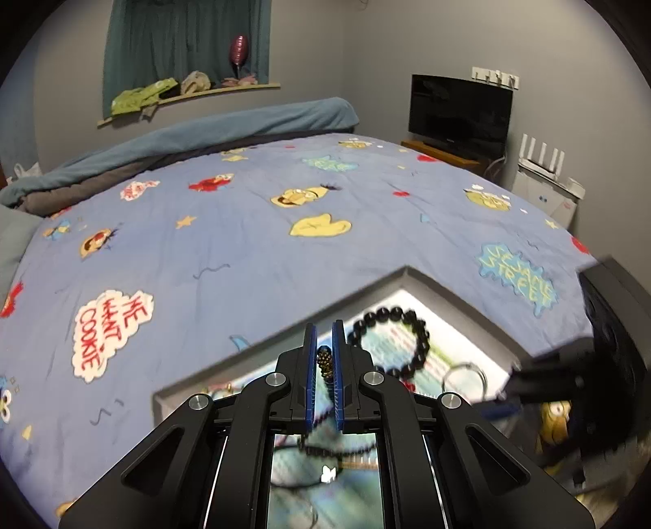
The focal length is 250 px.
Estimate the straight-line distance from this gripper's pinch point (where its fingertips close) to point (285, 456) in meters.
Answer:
0.114

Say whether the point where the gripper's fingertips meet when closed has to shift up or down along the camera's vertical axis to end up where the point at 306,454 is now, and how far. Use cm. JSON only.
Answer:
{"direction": "down", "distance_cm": 10.5}

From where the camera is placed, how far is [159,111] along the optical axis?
136.0cm

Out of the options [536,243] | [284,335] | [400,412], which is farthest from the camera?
[536,243]

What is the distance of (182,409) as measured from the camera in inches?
2.38

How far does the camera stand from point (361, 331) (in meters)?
0.237

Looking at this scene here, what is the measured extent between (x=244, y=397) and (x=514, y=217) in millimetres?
628

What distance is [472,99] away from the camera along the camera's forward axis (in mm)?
1004

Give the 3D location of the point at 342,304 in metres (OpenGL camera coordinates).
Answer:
(0.016, -0.034, -0.239)

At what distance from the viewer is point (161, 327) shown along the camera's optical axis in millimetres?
242

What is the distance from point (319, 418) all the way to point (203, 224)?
1.286 feet

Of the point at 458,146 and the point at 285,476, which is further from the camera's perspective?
the point at 458,146

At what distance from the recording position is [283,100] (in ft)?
6.192

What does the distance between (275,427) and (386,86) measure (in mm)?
2266

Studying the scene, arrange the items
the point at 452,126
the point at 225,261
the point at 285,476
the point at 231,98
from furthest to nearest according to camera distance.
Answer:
the point at 231,98 → the point at 452,126 → the point at 225,261 → the point at 285,476

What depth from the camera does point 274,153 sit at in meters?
0.806

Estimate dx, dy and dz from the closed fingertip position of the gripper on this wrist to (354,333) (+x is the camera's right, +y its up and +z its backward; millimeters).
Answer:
(28, -26, -100)

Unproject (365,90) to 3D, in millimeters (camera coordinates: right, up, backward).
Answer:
(362, 1599, -1820)

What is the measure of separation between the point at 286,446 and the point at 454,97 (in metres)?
1.691

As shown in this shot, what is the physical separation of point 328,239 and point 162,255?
0.900ft

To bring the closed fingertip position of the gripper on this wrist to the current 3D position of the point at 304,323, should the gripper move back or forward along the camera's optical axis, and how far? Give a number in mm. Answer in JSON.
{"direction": "forward", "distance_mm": 90}

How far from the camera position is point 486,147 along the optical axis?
1.085 m

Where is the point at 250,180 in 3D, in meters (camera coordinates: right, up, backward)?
(-0.194, 0.230, -0.599)

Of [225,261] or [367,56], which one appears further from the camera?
[367,56]

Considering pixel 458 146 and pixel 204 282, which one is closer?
pixel 204 282

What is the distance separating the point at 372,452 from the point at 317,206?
41.3cm

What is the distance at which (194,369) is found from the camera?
0.208m
